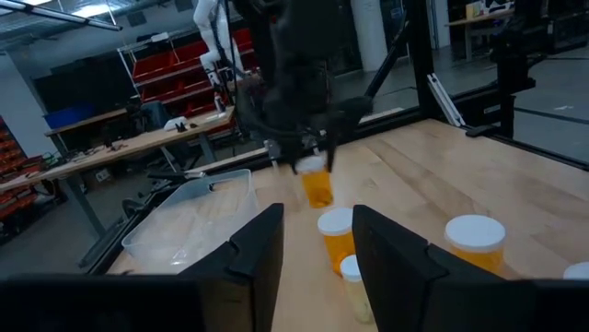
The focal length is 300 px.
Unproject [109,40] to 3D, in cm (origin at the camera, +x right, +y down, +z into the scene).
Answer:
(-265.2, -182.6, 418.5)

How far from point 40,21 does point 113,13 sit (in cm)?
96.3

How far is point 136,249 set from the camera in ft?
1.550

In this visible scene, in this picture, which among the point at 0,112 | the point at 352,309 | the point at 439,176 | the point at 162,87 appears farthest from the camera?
the point at 0,112

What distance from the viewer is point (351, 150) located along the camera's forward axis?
717 millimetres

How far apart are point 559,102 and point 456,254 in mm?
3287

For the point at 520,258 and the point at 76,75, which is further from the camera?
the point at 76,75

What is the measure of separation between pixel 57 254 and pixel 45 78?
285.4cm

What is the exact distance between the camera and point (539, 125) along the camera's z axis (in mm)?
2369

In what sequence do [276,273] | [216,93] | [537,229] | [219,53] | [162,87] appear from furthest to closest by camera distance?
1. [162,87]
2. [216,93]
3. [219,53]
4. [537,229]
5. [276,273]

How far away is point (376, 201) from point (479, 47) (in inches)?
170.38

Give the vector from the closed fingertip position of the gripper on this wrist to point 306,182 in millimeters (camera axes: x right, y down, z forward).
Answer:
(5, 0, 327)

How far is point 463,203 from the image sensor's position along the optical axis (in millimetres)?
411

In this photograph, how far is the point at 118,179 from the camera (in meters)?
4.216

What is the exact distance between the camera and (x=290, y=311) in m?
0.320

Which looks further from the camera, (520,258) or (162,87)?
(162,87)

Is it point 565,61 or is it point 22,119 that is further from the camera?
point 22,119

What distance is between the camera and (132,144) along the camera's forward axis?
2160mm

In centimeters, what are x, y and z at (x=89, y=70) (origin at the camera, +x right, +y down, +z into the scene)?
(-289.9, -137.6, 412.7)

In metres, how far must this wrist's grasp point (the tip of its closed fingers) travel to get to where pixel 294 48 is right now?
0.237

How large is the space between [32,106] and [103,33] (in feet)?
4.708

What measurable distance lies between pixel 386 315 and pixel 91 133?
3.562 metres

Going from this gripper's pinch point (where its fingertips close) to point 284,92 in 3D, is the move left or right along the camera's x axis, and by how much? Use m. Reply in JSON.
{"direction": "left", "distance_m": 0.024}

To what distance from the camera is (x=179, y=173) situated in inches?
30.80

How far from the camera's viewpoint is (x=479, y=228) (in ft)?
0.835

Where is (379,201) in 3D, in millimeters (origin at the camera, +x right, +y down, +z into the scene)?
(132, 52, 474)

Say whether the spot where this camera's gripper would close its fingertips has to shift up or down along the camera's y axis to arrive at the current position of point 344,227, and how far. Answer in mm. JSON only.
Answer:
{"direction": "down", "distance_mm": 43}
